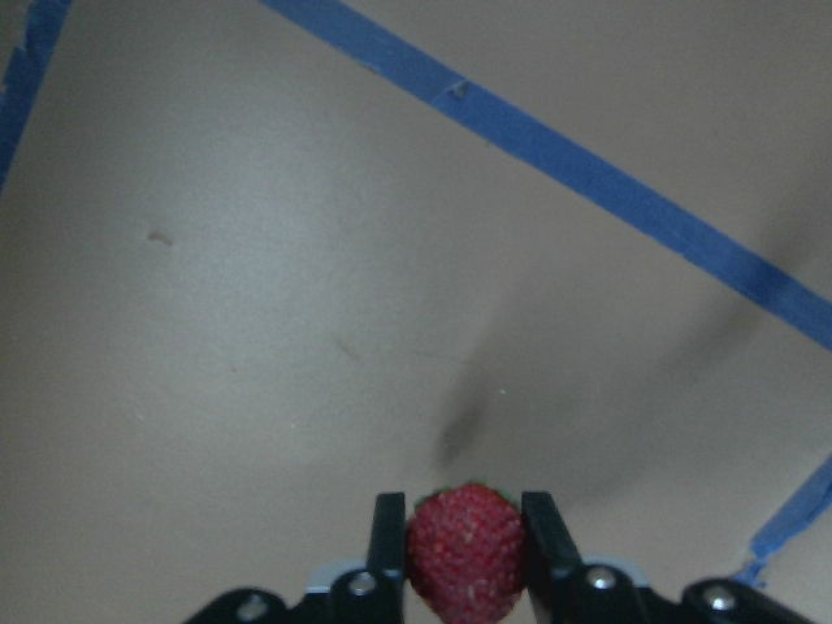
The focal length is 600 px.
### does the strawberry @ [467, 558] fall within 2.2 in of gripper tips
Yes.

